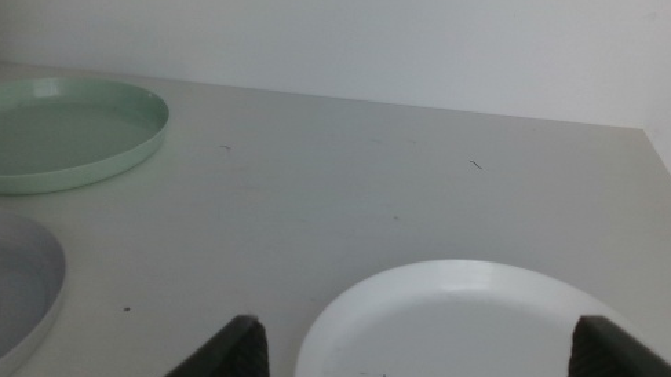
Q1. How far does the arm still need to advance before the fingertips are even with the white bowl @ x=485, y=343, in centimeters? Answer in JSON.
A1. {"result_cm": 20.2}

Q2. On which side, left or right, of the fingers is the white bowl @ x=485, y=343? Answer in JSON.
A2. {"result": "right"}

